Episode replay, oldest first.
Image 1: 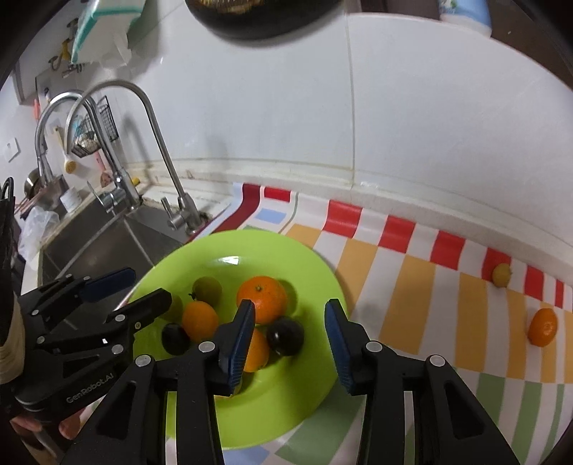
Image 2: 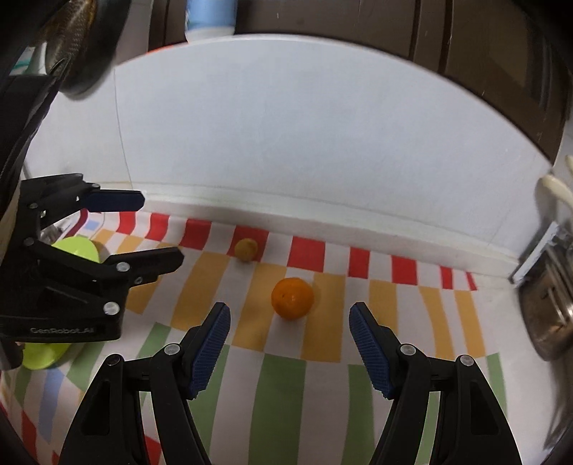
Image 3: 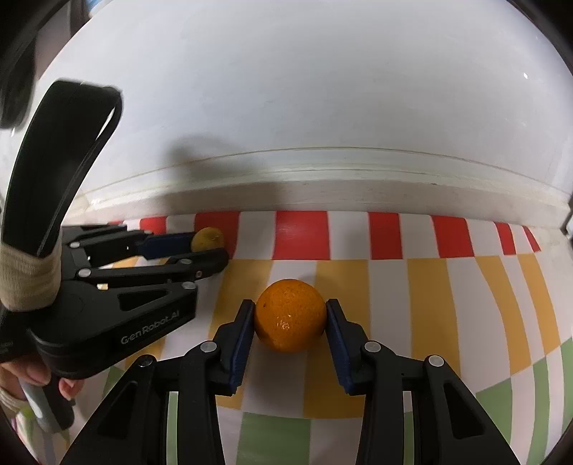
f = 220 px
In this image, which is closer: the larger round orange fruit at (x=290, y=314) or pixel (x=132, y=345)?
pixel (x=132, y=345)
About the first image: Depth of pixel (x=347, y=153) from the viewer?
approximately 235 millimetres
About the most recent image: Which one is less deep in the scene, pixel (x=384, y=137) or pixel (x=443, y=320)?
pixel (x=443, y=320)
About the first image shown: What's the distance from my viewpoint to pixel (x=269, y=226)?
approximately 285 millimetres
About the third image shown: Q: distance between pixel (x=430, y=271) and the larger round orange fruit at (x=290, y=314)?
approximately 119 millimetres
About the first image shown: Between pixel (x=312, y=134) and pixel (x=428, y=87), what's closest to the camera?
pixel (x=428, y=87)
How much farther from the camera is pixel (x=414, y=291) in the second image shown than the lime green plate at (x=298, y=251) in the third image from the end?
34 millimetres
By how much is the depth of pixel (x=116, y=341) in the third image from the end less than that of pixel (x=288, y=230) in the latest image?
90 millimetres
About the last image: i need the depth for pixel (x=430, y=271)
approximately 145 millimetres
